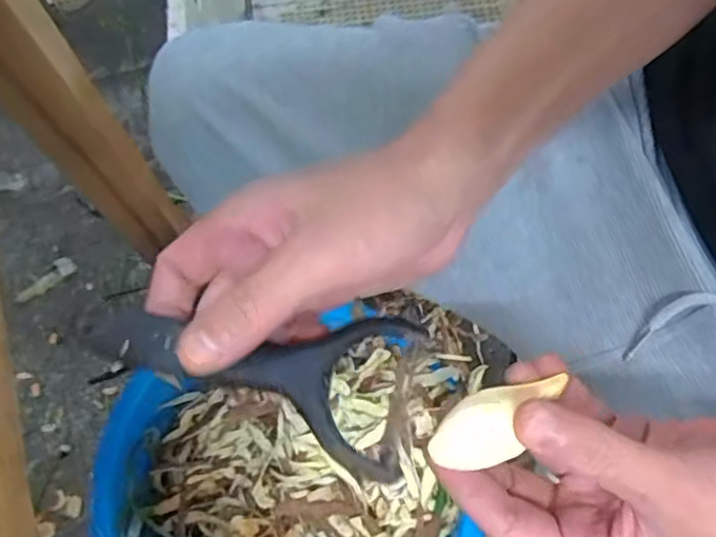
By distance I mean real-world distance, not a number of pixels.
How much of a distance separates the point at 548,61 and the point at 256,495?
1.665ft

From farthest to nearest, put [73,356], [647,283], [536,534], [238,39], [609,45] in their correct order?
[73,356]
[238,39]
[647,283]
[609,45]
[536,534]

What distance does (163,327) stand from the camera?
269 mm

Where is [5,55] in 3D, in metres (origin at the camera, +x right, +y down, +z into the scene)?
(-0.254, -0.154, 0.484)

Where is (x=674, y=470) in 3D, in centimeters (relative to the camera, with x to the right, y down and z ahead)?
(11.8, 7.5, 24.9)

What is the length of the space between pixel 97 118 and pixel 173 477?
14.30 inches

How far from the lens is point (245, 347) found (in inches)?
9.92

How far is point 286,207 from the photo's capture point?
0.867ft

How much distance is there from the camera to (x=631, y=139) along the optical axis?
0.41 m

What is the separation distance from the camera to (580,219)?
415mm

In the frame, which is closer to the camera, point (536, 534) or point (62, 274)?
point (536, 534)

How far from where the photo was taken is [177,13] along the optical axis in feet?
2.69

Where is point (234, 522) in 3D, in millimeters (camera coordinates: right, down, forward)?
(-123, 252, 666)

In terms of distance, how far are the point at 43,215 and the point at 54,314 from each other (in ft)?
0.59

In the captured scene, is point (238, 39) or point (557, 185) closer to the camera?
point (557, 185)

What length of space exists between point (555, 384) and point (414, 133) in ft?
0.39

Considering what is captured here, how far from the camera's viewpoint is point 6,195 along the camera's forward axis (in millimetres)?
1068

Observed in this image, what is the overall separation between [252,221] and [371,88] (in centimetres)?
22.6

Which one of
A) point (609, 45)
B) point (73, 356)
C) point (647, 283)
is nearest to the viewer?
point (609, 45)

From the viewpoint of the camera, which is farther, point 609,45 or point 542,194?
point 542,194

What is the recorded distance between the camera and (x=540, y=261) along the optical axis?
42.1 centimetres

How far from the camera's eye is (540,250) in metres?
0.42

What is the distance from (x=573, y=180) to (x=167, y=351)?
27.6cm
